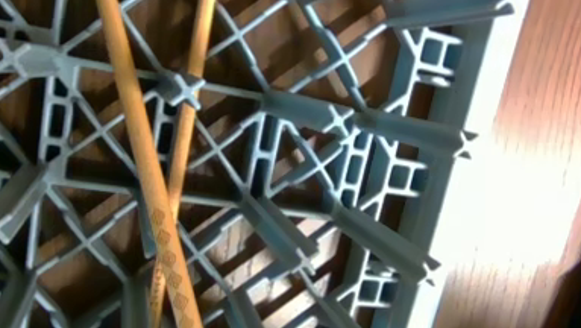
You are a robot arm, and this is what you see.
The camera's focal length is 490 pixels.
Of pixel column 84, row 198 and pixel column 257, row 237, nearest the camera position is pixel column 84, row 198.
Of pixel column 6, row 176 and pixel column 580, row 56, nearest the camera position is pixel column 6, row 176.
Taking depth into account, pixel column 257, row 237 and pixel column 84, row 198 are 9.5 centimeters apart.
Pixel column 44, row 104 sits 21.1 centimeters from the camera.
